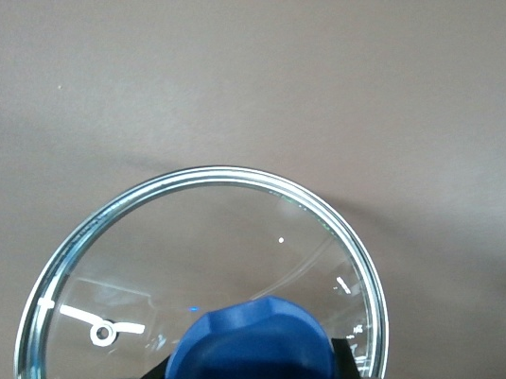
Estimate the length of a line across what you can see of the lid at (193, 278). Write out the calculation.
True size: about 17.1 cm
Opposite edges: (32, 291), (373, 265)
Size in the image = sqrt((373 - 32)^2 + (291 - 265)^2) = 342 px
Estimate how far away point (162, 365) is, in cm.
13.1
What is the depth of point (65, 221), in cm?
30.3
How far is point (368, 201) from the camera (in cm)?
30.4
